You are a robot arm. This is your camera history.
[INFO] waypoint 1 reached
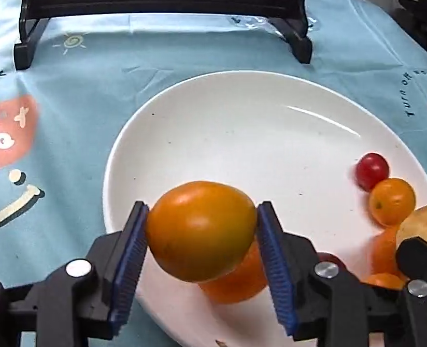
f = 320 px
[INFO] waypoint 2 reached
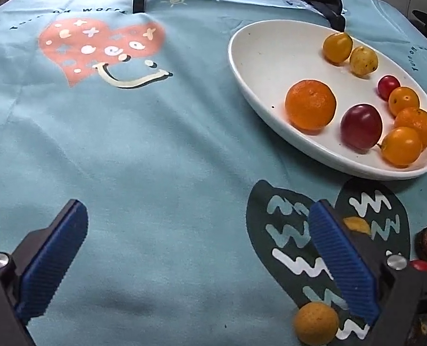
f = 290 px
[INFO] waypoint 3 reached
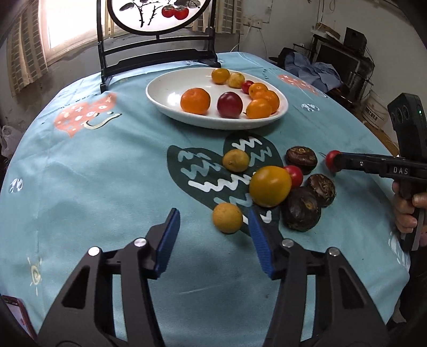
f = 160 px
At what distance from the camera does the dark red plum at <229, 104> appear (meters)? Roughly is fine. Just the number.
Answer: 0.22
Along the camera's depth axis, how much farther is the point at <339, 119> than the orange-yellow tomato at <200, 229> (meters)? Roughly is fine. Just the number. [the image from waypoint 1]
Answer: 0.18
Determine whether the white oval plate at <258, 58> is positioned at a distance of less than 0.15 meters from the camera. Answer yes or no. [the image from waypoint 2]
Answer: No.
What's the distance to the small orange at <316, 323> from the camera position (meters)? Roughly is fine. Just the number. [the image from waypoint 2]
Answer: 0.14
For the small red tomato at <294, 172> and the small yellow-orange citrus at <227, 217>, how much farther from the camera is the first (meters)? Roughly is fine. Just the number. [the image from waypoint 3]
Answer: 0.03
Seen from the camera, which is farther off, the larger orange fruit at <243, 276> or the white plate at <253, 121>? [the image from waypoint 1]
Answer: white plate
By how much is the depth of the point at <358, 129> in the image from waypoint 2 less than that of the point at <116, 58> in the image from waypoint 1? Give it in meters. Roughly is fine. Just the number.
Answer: 0.09
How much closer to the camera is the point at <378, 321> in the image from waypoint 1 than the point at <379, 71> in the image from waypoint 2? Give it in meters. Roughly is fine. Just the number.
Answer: 0.26
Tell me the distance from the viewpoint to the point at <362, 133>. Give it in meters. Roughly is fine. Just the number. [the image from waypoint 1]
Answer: 0.28
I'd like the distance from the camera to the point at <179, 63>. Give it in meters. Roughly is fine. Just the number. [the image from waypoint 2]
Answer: 0.29
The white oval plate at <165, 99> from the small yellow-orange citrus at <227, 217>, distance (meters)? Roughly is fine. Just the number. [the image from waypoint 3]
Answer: 0.24
